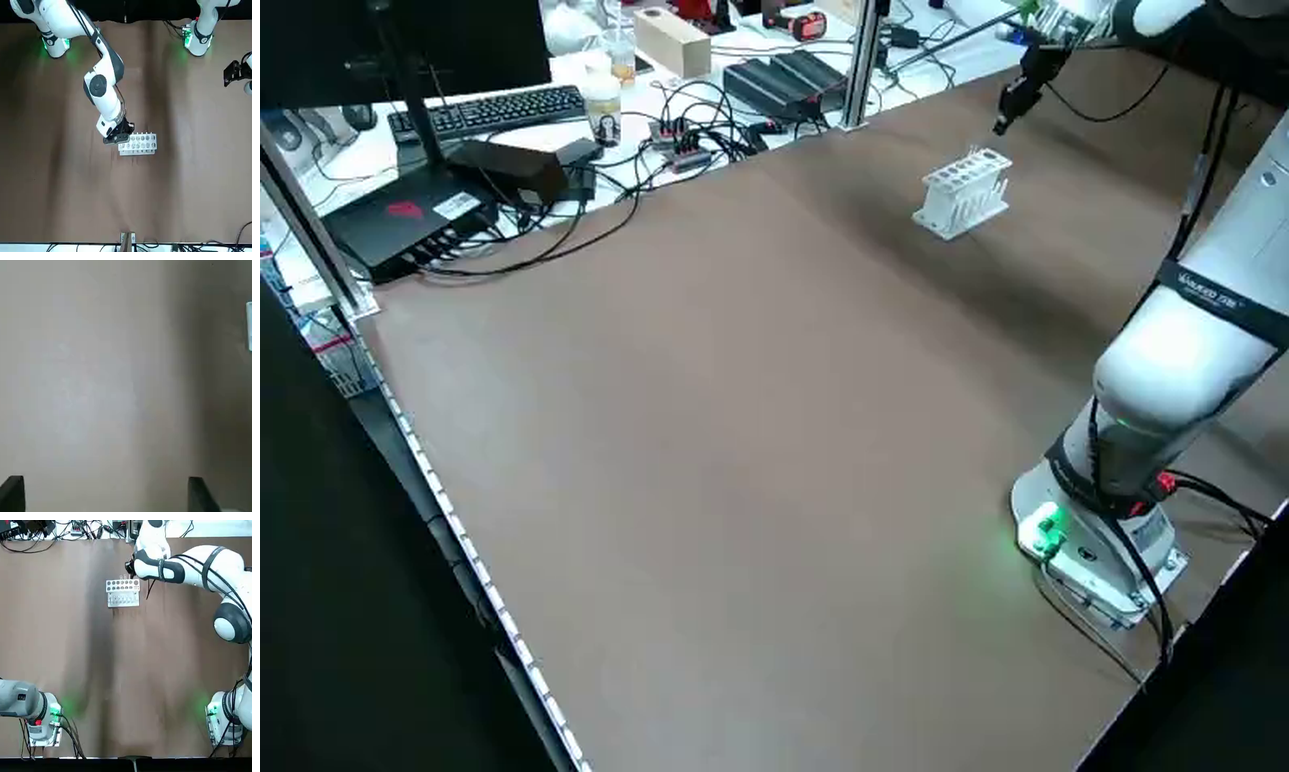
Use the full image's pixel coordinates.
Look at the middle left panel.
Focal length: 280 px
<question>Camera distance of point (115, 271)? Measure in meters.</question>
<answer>I'd estimate 0.562 m.</answer>
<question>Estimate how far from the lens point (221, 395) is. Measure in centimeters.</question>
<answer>It's about 61.6 cm away.</answer>
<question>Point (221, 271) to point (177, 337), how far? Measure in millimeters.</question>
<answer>Somewhere around 155 mm.</answer>
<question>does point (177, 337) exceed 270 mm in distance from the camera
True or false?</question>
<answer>true</answer>
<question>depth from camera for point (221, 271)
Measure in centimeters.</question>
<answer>About 55.9 cm.</answer>
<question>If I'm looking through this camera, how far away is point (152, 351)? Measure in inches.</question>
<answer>Roughly 23.5 in from the viewpoint.</answer>
